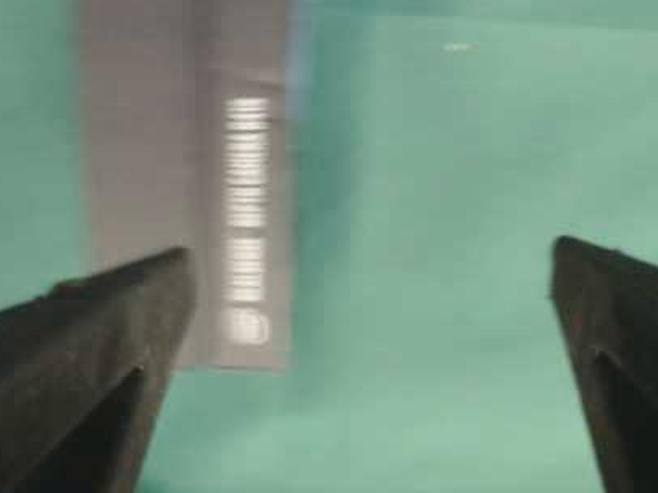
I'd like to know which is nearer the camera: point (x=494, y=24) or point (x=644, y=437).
Point (x=644, y=437).
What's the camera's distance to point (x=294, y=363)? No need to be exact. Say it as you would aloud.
Four hundred four millimetres.
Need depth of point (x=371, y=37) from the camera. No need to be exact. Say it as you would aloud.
Three hundred fifty millimetres.
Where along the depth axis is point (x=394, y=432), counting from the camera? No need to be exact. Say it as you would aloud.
Four hundred fifteen millimetres.
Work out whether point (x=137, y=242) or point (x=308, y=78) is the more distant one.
Point (x=308, y=78).
